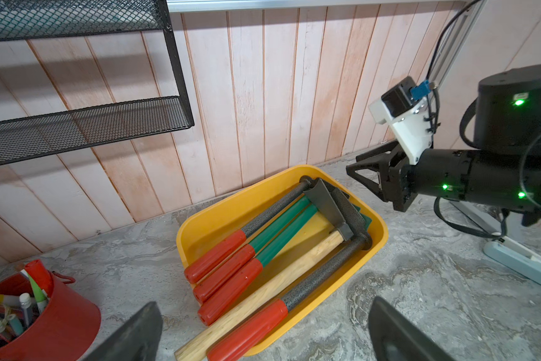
Operator: Say whether I should move up or down, in my camera's view, to point at the red bucket at (63, 320).
Robot: For the jaws to point directly at the red bucket at (63, 320), the camera frame direction is down.
Operator: Does the storage box at (217, 216) appear on the left or right relative to the tool tip?
Robot: Horizontally, the storage box at (217, 216) is offset from the gripper to the left.
Operator: Which way to the red bucket at (63, 320) from the tool tip, left or right?
Robot: To bring the tool in line with the red bucket at (63, 320), nudge it left.
Operator: Please say distance from gripper finger tip until the small hoe at (262, 294).
Robot: From the fingertips, the distance to the small hoe at (262, 294) comes to 0.222 m.
